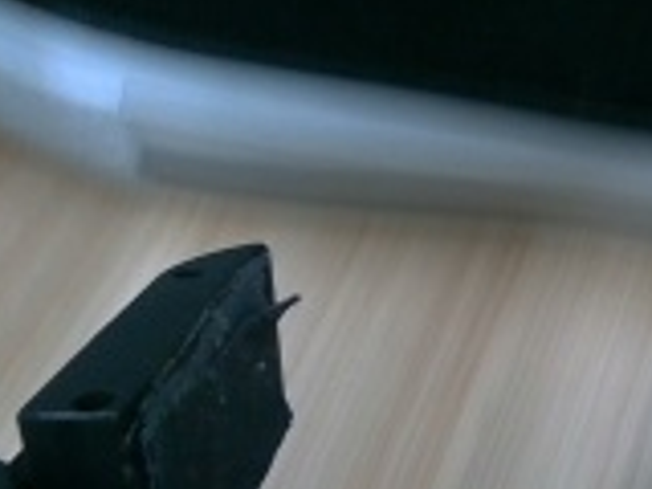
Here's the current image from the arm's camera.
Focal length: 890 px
1. Looking at this photo, what's the depth of pixel (478, 466)? Roughly is fine. Say it as you would aloud.
One hundred thirty-seven millimetres.
2. I want to know how far pixel (544, 173) is from the camera. Roughly is fine. Say it as you would aloud.
One hundred forty-nine millimetres.
3. Pixel (372, 169) is how far from the camera? Roughly is fine. Say it as you would aloud.
One hundred fifty-five millimetres.
4. In three-dimensional space, how far apart are pixel (486, 425) and pixel (544, 173)? Roughly is fine. Say it as you would aloud.
Forty-four millimetres.
5. How far does pixel (417, 450) lie from the point of view of this shot? Roughly is fine. Say it as you would aloud.
One hundred forty millimetres.
6. Pixel (22, 165): how much farther than pixel (486, 425)? Roughly is fine. Say it as you would aloud.
Thirty-seven millimetres.
